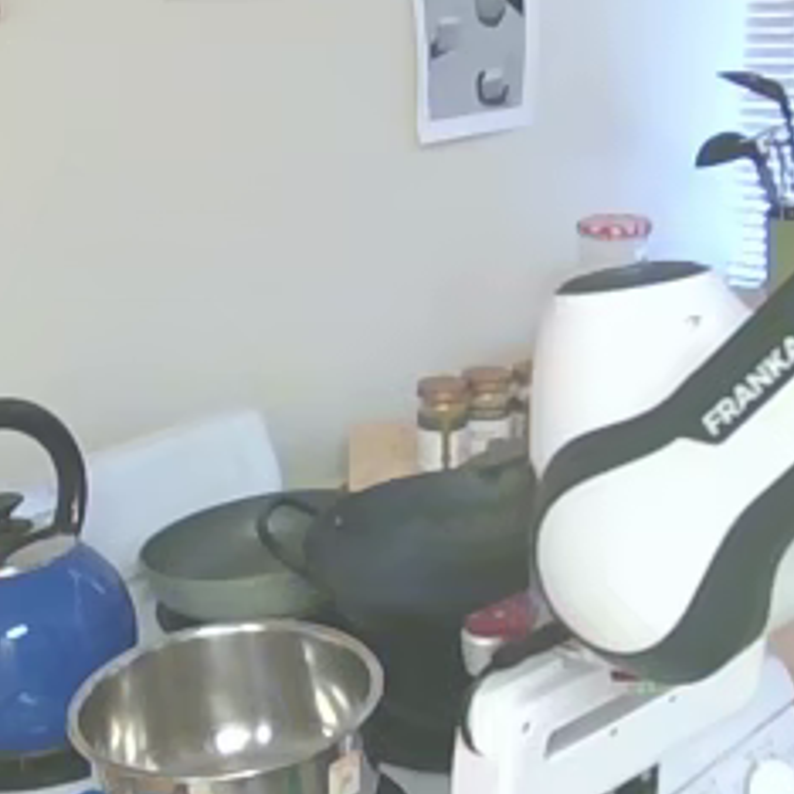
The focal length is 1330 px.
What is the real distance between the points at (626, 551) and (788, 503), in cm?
5.9
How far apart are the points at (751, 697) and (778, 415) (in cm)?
32.5
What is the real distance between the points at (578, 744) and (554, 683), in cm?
4.0
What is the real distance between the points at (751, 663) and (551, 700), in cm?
15.6
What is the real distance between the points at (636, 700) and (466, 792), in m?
0.100
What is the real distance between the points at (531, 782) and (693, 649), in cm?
16.4
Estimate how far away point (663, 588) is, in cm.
46.1
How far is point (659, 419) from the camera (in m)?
0.458
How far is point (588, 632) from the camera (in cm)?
49.2
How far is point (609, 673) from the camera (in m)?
0.627
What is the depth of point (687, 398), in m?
0.448
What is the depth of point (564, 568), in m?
0.489
